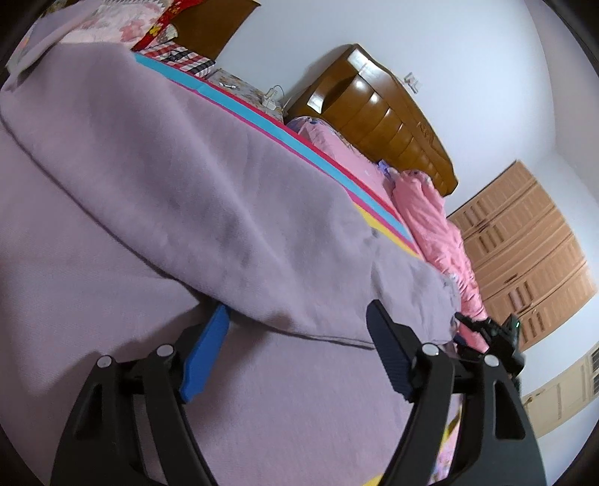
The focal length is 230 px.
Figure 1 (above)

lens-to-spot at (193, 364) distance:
6.6 centimetres
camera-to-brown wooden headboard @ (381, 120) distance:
129.7 centimetres
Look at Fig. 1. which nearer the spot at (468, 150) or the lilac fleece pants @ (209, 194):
The lilac fleece pants @ (209, 194)
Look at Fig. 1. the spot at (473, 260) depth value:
206.4 centimetres
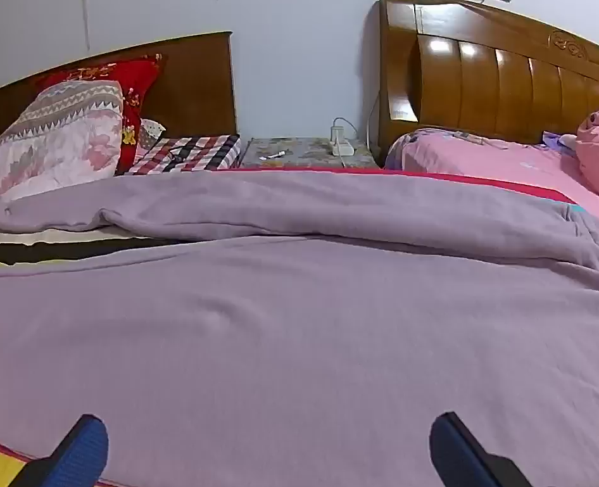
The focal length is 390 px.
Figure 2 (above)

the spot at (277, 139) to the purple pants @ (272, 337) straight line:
141.6 centimetres
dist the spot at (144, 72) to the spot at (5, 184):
67.2 centimetres
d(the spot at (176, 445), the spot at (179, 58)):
158.0 centimetres
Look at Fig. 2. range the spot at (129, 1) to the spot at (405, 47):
112.6 centimetres
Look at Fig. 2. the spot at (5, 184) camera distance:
105.1 centimetres
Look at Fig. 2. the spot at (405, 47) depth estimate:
136.2 centimetres
